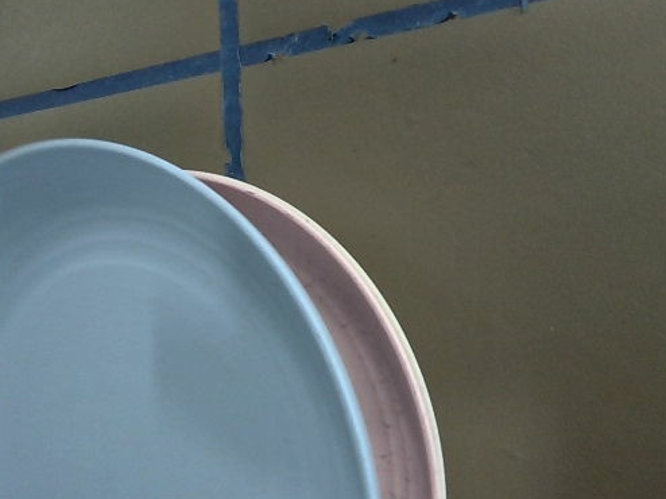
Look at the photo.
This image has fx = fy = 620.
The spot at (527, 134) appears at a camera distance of 22.7 cm.
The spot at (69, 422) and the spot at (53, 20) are 20.9 cm apart.
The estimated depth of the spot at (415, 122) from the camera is 24.3 cm.
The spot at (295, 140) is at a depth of 26.0 cm.
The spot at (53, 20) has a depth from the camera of 31.4 cm.
